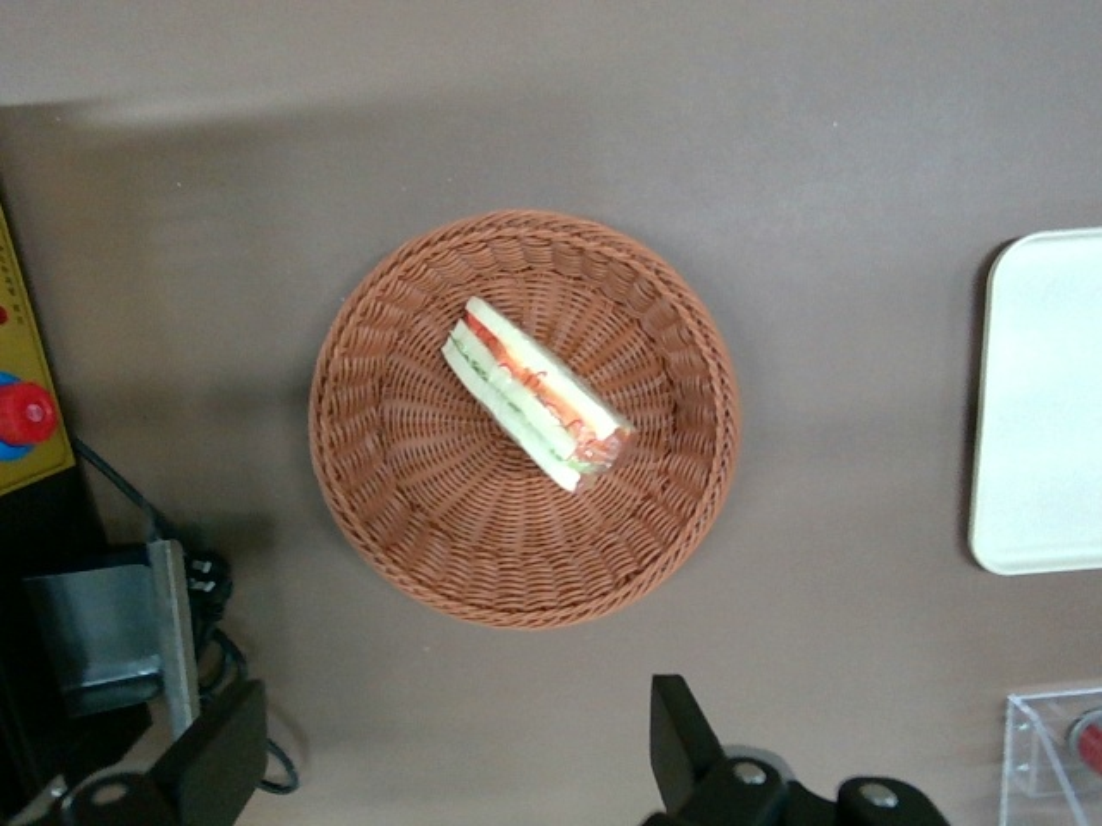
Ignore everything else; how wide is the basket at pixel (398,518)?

11.4 inches

